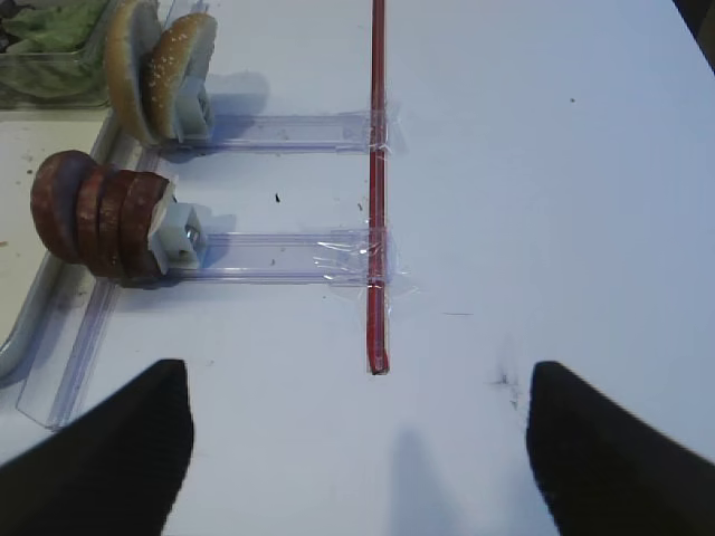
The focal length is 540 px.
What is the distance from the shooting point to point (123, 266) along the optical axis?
30.7 cm

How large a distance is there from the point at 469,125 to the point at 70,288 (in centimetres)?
29.8

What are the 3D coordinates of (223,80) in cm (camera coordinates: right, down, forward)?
(-11.4, -14.2, 45.6)

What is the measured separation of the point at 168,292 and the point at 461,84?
0.920ft

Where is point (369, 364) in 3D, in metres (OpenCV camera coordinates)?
(0.005, 0.064, 0.305)

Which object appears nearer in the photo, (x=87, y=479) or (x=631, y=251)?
(x=87, y=479)

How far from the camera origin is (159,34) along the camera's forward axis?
14.50 inches

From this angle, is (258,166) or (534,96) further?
(534,96)

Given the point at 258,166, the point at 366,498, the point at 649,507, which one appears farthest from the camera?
the point at 258,166

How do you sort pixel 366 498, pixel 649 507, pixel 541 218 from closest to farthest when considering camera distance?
pixel 649 507 → pixel 366 498 → pixel 541 218

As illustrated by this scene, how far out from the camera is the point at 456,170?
39.1cm

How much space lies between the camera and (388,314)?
324 mm

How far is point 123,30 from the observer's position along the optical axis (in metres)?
0.328

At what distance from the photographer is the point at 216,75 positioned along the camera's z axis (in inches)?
18.15

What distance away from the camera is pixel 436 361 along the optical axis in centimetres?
30.5

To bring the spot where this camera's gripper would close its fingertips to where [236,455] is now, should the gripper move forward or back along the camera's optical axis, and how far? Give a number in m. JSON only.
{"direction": "forward", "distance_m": 0.159}

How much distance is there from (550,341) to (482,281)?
5.2 centimetres

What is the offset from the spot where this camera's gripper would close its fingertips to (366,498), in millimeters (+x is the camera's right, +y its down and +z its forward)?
(3, 87, 145)

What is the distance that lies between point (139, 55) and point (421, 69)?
224 millimetres

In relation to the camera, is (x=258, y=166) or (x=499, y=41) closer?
(x=258, y=166)

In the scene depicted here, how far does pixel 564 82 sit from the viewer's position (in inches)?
17.50

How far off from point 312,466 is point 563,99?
33.2 cm

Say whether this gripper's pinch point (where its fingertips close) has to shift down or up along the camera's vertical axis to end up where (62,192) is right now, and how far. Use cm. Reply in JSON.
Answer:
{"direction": "up", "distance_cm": 6.3}

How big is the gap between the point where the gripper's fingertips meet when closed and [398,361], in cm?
19.0

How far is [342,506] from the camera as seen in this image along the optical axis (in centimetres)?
26.3

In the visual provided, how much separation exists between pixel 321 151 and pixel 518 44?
0.688 ft

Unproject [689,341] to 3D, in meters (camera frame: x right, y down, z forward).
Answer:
(0.185, 0.051, 0.309)
